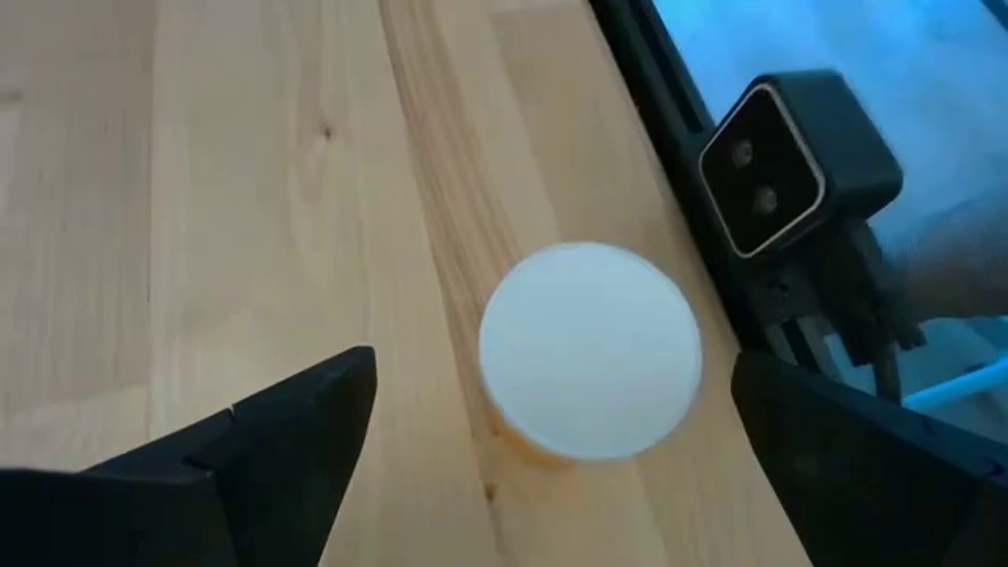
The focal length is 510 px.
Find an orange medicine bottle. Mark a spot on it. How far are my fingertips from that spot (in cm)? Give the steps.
Where the fingertips would meet: pixel (555, 376), depth ≈ 11.0 cm
Orange medicine bottle: pixel (592, 380), depth ≈ 10.7 cm
Ahead = object depth − fingertip depth = 10.7 − 11.0 = -0.3 cm
Right of the fingertips ≈ 0.8 cm
Down from the fingertips ≈ 0.0 cm
Distance = √(ahead² + right² + down²) = √((-0.3)² + 0.8² + 0.0²) = 0.9 cm
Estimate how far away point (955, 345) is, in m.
0.901
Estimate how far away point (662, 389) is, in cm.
10.7
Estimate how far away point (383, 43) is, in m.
0.229
